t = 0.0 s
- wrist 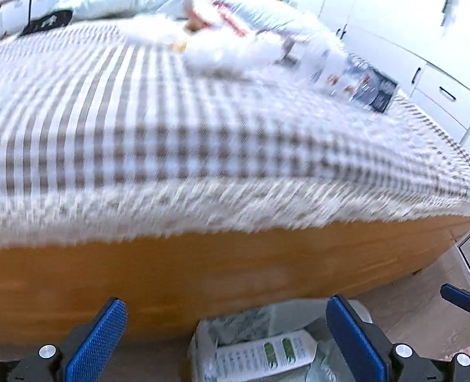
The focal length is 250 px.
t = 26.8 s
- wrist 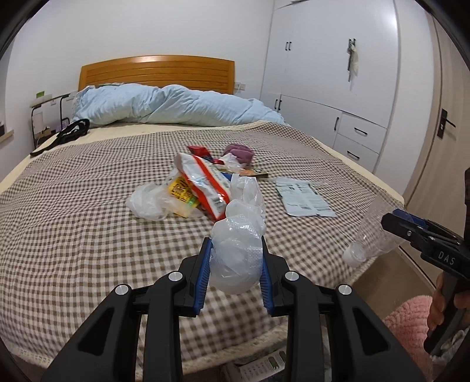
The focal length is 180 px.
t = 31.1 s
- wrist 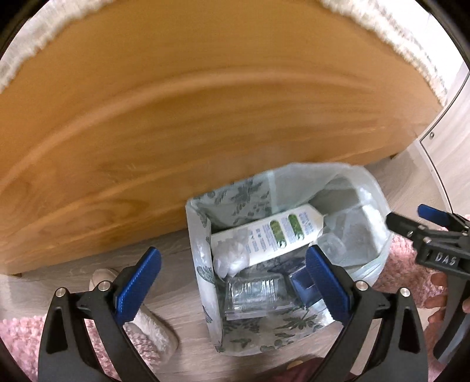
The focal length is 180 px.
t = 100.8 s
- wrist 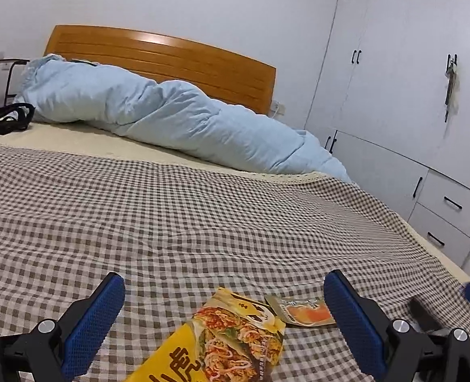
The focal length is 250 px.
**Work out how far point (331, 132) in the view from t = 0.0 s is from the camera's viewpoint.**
17.6 cm

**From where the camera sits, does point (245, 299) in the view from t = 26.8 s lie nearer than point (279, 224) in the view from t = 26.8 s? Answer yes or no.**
yes

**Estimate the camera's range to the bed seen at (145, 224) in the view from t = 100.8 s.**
32.5 cm

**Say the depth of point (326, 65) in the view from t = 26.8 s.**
112.0 cm

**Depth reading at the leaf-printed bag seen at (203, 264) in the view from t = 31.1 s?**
18.5 cm

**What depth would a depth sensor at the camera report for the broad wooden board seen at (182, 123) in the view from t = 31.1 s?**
10.9 cm

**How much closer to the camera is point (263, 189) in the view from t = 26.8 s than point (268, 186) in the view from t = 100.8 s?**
26.5 cm

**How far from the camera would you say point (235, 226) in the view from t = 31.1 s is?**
30.0 cm

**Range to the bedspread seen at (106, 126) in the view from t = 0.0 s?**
13.0 cm

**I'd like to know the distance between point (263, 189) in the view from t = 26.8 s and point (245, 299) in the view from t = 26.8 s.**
27.4 cm

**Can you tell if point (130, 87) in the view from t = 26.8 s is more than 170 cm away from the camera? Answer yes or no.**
no

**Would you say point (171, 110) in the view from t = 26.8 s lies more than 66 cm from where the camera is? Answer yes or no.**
yes

